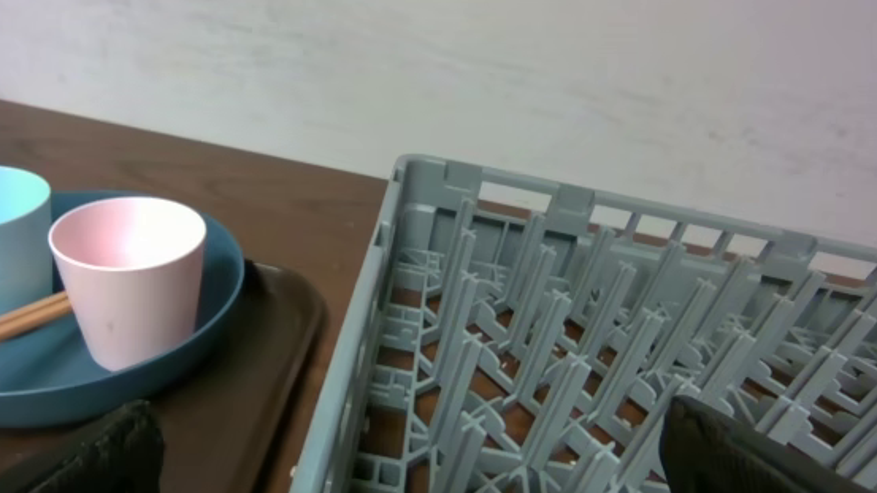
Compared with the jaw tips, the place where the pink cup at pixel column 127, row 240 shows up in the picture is higher.
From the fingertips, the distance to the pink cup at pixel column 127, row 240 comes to 266 millimeters.
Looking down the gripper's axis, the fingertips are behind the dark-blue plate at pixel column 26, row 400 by 103 millimeters.
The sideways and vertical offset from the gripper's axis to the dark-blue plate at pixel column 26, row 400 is 164 millimeters left and 79 millimeters down.
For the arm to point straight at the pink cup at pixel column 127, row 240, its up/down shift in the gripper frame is 47 millimeters down.
